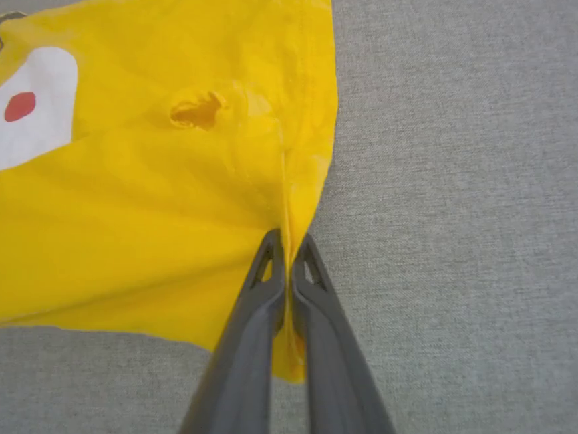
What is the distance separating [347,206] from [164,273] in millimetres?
85

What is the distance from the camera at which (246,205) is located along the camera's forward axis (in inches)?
5.29

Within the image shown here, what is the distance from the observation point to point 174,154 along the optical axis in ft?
0.47

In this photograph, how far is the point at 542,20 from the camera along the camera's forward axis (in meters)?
0.17

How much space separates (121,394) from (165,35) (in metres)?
0.19

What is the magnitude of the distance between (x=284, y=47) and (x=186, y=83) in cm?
5.5

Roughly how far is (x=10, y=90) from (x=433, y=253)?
254 mm

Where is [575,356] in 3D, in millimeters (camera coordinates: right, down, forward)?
(112, 54, 131)

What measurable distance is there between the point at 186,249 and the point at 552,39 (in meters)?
0.20

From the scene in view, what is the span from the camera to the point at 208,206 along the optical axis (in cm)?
14.1

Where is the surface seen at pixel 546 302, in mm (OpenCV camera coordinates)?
(103, 34, 135)

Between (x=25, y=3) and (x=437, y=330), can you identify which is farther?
(x=25, y=3)

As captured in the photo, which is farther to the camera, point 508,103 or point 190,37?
point 190,37

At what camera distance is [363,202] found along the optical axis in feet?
0.49

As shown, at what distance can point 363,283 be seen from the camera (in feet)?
0.47

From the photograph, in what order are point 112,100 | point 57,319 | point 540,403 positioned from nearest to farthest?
point 540,403 < point 57,319 < point 112,100

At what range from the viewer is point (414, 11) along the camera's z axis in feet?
0.57

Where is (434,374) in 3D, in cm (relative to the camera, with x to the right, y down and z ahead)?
(5.8, 6.3, 13.4)

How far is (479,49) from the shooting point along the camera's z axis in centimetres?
16.4

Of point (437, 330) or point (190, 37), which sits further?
point (190, 37)

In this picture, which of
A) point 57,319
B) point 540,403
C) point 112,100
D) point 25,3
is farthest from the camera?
point 25,3

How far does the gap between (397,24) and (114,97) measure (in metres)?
0.16

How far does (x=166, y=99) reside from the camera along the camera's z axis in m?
0.15
